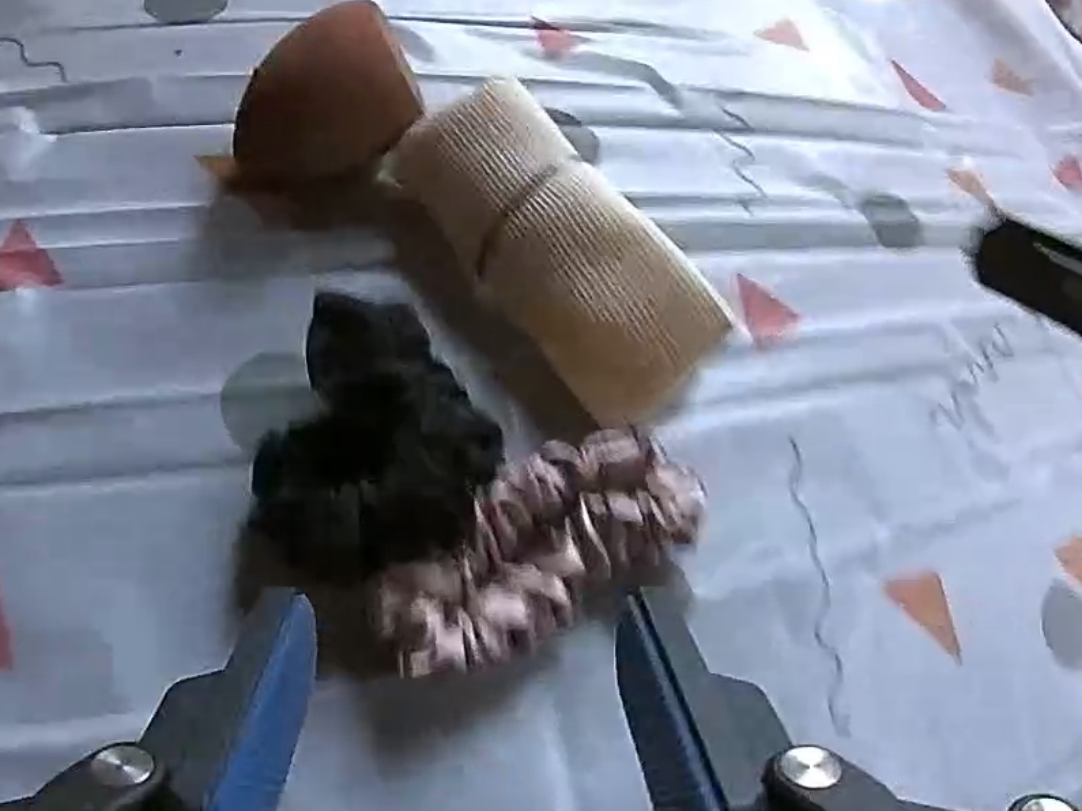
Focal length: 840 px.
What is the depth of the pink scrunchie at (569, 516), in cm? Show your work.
Real size: about 3.5 cm
Edge pixels: (487, 485), (577, 615)
Size in the image = sqrt((577 - 487)^2 + (615 - 485)^2) = 158 px
Depth = focal length * real size / size in the image = 840 * 3.5 / 158 = 18.6 cm
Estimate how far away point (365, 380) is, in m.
0.177
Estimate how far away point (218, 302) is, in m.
0.214
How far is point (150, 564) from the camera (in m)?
0.176
